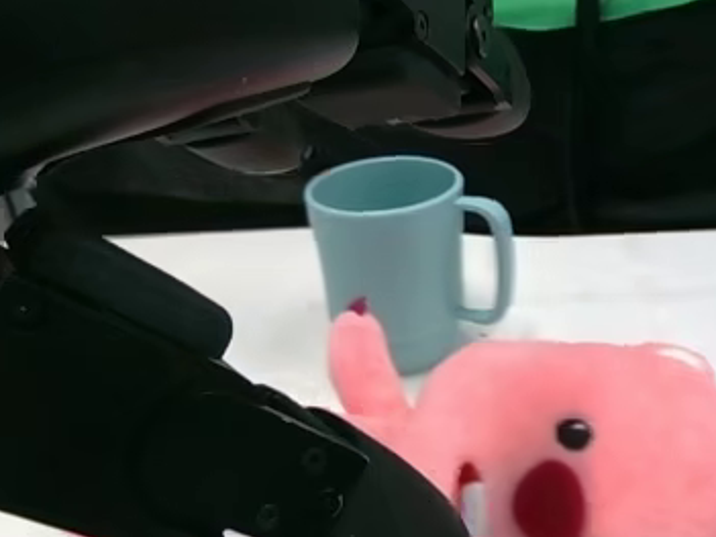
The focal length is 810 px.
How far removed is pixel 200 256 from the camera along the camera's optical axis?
0.595 metres

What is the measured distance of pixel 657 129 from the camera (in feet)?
2.742

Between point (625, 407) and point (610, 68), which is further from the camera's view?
point (610, 68)

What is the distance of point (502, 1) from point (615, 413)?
0.672 metres

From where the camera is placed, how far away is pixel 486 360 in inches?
9.75

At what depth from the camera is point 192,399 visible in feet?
0.320

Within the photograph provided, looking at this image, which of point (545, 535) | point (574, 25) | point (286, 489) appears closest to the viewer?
point (286, 489)

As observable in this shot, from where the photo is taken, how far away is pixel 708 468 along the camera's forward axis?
22.8cm

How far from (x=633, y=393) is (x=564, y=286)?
0.869 feet

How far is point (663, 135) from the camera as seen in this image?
836mm

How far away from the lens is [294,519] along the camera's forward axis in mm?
103

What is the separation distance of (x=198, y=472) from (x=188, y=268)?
1.610ft

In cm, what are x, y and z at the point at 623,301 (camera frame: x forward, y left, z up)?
(47.7, -15.8, -1.9)

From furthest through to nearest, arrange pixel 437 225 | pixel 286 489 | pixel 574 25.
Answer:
1. pixel 574 25
2. pixel 437 225
3. pixel 286 489

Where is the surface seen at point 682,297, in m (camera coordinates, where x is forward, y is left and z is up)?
(0.475, -0.192, -0.017)

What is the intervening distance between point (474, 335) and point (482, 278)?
66 millimetres

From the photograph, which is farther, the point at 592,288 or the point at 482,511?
the point at 592,288

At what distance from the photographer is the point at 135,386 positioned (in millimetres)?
94

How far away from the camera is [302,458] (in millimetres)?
102

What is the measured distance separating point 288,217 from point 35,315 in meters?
0.696

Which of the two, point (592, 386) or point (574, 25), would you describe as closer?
point (592, 386)

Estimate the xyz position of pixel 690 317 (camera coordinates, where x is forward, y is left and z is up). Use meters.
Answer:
(0.454, -0.188, -0.028)

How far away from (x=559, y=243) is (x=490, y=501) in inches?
13.86
